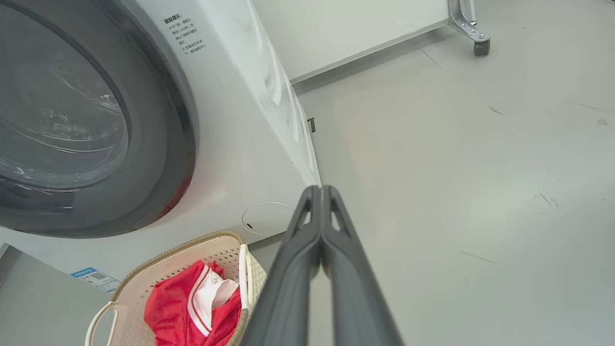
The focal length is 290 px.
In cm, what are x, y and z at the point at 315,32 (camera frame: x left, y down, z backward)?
(-2.3, -41.8, -84.5)

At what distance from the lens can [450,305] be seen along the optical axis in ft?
1.252

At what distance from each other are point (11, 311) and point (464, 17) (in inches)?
59.60

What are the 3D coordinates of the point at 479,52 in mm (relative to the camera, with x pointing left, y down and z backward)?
(-445, -313, -733)

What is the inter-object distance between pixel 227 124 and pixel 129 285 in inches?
13.14

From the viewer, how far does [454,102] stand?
0.647 meters

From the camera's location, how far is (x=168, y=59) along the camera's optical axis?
299 mm

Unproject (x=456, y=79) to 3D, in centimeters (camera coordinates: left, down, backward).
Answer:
(-36.4, -22.9, -70.1)

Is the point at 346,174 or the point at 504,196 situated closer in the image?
the point at 504,196

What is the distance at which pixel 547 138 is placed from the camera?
19.28 inches

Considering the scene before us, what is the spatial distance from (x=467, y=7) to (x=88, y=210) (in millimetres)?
1041

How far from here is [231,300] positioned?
443 millimetres

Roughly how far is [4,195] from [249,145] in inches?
14.04

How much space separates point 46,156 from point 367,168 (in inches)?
21.61

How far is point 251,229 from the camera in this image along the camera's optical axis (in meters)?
0.536

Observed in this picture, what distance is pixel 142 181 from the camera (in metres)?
0.382

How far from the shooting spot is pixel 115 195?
1.302ft

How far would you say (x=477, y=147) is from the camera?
53.5 cm

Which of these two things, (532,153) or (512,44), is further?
(512,44)

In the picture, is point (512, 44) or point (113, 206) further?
point (512, 44)

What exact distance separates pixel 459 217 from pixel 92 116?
1.826 feet

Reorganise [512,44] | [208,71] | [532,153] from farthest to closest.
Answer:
[512,44]
[532,153]
[208,71]

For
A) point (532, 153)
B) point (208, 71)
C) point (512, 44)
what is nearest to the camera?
point (208, 71)
